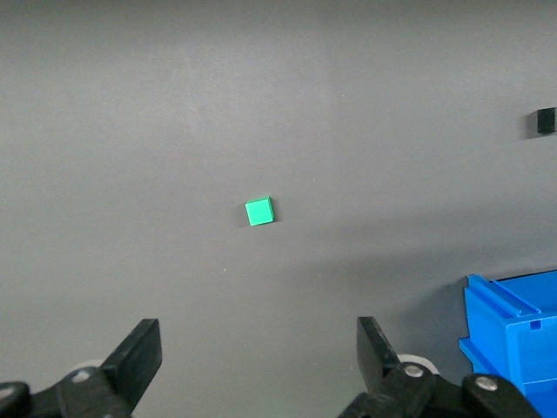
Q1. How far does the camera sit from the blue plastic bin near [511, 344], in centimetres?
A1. 44.0 cm or so.

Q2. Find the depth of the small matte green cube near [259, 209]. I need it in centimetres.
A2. 52.2 cm from the camera.

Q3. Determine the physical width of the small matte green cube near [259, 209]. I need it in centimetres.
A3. Around 3.9 cm, I'd say.

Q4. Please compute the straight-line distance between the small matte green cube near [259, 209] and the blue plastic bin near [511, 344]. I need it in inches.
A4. They're about 15.3 in apart.

